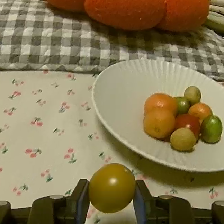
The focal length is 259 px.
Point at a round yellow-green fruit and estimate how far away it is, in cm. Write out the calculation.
Pixel: (112, 188)
Opposite edges: (93, 206), (130, 170)
Apparent span = sqrt((130 - 93)^2 + (206 - 170)^2) = 52 px
True span: about 3.0 cm
Depth = focal length * true span / apparent span = 259 * 3.0 / 52 = 14.9 cm
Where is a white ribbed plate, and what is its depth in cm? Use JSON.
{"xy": [133, 86], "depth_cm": 35.2}
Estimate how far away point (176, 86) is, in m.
0.38
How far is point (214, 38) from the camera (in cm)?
50.6
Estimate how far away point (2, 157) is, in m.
0.26
